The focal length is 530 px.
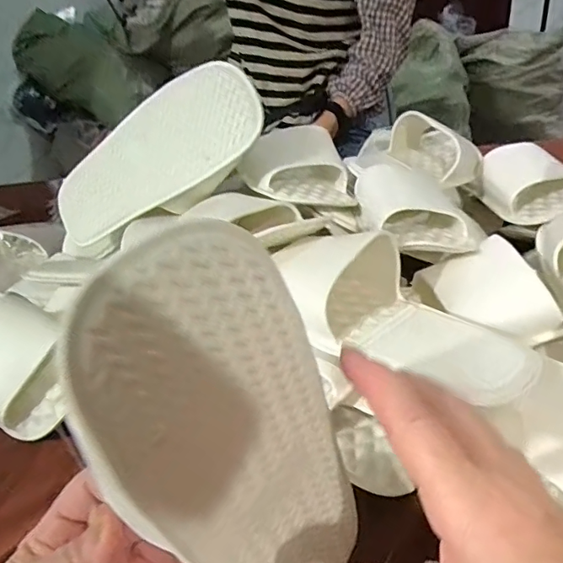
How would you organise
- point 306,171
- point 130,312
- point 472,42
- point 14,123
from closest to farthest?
point 130,312 → point 306,171 → point 14,123 → point 472,42

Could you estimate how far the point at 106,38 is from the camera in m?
2.24

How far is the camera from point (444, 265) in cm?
48.6

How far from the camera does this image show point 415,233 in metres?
0.50

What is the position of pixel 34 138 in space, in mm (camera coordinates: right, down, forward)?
(-1011, -586, 2172)

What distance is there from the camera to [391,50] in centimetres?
92.8

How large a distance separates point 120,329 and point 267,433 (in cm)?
9.2

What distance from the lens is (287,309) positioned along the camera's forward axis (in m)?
0.23

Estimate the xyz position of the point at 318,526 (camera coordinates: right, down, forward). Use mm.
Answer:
(19, 127, 276)

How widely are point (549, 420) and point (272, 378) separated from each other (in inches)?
8.12

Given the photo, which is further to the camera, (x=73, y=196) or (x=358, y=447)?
(x=73, y=196)

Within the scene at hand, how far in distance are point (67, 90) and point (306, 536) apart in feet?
7.39

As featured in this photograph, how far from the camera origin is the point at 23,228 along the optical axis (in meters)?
0.81

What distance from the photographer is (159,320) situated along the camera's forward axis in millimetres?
174

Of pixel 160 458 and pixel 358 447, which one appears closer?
pixel 160 458

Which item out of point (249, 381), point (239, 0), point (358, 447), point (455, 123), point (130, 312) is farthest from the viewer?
point (455, 123)

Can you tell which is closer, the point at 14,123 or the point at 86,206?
the point at 86,206

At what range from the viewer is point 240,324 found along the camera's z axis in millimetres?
205

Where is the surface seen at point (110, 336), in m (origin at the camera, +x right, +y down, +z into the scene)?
(-0.052, 0.017, 0.161)

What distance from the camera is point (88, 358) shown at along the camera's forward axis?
0.15 metres

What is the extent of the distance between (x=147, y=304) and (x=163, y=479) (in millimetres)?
62

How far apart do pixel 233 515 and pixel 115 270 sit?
0.12m

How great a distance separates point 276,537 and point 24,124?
2.18m
